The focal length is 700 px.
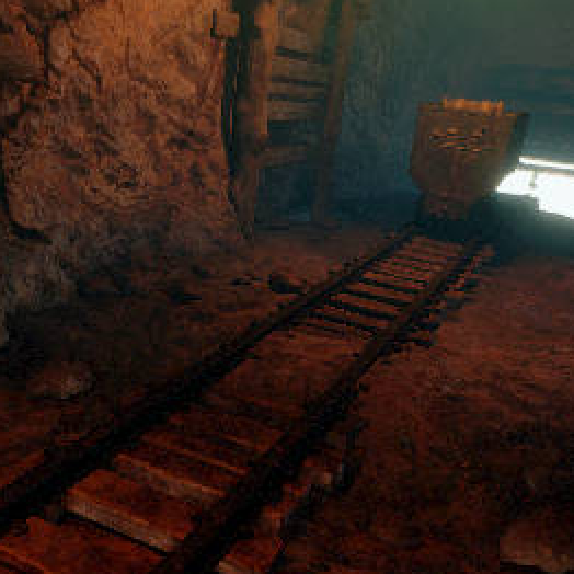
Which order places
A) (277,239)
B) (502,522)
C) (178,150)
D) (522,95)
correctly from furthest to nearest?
(522,95)
(277,239)
(178,150)
(502,522)

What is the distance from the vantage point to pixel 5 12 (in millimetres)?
4697

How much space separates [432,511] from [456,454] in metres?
0.43

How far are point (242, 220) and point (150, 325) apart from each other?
8.69 ft

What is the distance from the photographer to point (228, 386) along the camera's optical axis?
12.6 ft

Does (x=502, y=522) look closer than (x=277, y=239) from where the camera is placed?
Yes

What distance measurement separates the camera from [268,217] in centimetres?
950

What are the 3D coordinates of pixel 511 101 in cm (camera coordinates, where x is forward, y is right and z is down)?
(1705, 516, -426)

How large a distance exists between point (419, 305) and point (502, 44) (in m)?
12.3

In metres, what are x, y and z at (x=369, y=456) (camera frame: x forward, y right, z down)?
(3.56, 0.41, 0.87)

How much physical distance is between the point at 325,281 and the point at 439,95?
40.1 feet

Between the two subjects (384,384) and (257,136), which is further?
(257,136)

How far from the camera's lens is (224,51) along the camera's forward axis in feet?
23.4

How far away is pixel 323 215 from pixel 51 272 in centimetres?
528

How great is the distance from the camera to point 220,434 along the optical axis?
11.0 ft

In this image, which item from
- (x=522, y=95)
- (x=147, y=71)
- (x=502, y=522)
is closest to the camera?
(x=502, y=522)

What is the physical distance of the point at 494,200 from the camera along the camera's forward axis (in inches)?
341

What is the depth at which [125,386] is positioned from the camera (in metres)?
4.17

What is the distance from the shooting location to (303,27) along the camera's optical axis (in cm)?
932

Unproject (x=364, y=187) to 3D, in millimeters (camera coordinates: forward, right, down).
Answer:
(12687, 1332, -1735)

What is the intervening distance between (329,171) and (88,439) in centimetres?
738

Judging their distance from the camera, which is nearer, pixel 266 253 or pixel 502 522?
pixel 502 522

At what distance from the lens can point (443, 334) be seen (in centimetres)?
558
